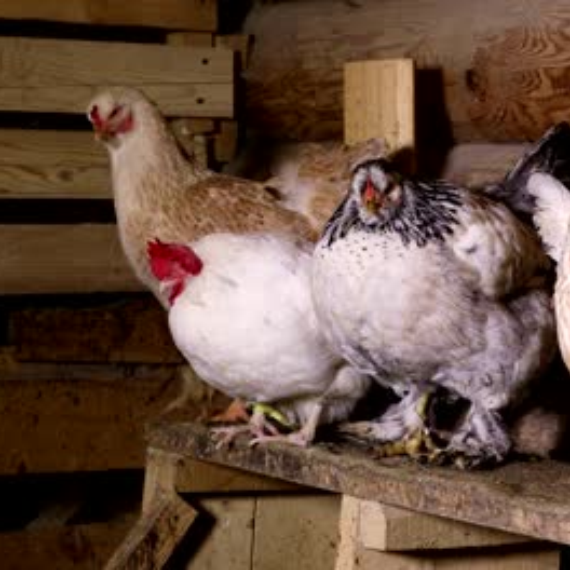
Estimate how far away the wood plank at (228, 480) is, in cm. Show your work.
Endpoints: (142, 506), (303, 488)
Real span ≈ 35.9 cm
Span in the image = sqrt((303 - 142)^2 + (506 - 488)^2) = 162 px
Focal length ≈ 1550 px
Distance = focal length * real span / span in the image = 1550 * 35.9 / 162 = 343.5 cm
